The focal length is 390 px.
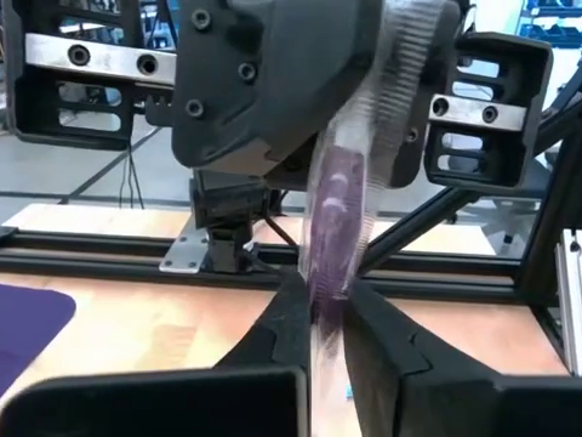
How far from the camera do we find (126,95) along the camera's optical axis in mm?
134

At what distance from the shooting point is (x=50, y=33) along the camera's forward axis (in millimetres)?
127

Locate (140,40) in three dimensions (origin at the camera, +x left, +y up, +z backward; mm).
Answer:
(51, 61, -133)

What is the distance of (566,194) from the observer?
1.234ft

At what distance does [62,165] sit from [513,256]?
10.970ft

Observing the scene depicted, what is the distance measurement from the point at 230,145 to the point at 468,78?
10.4cm

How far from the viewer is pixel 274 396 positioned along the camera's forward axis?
0.04 metres

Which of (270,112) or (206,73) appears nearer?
(270,112)

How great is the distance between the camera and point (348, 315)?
0.289 ft

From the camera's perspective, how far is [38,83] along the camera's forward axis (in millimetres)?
130

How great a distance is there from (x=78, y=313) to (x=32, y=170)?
3136mm

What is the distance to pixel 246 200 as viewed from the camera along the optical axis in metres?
0.44

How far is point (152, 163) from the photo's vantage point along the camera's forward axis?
3094 millimetres

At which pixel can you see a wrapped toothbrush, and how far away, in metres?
(335,219), 0.092 metres

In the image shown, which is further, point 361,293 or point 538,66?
point 538,66

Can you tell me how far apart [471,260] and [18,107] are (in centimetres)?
49.0

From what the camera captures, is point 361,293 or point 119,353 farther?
point 119,353

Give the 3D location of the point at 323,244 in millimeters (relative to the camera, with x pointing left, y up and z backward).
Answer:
(-8, -6, -93)
